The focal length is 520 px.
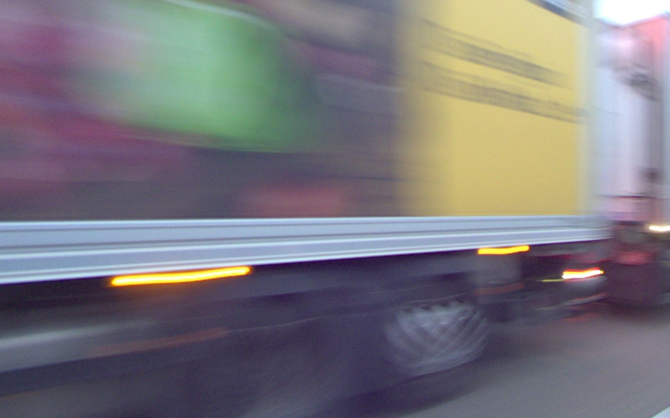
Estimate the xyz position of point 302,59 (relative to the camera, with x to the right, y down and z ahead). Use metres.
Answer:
(-0.18, -0.82, 3.01)

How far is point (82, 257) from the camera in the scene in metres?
2.35

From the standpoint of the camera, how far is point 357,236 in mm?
3095

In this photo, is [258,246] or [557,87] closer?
[258,246]

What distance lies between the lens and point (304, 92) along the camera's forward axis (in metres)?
3.02

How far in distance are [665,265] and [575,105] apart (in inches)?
113

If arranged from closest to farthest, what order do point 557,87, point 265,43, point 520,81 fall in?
1. point 265,43
2. point 520,81
3. point 557,87

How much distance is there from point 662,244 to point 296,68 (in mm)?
5390

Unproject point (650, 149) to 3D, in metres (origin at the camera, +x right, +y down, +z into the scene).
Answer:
(3.94, -0.72, 6.12)

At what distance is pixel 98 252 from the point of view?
2377 mm

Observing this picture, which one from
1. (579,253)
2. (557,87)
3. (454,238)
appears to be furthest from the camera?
(579,253)

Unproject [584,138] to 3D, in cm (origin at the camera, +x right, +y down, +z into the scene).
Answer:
(234, -64, 467)

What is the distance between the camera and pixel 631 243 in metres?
6.34

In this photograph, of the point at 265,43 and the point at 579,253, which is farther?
the point at 579,253

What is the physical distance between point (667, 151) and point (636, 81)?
97cm

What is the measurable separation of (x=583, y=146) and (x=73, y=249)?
4210 mm

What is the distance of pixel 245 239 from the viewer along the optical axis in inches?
106

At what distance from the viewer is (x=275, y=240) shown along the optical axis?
279 cm

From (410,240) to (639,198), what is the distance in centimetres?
449

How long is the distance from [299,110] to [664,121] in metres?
5.21

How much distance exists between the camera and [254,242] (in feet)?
8.93

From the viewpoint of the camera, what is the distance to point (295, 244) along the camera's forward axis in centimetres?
285

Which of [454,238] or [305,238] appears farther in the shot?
[454,238]
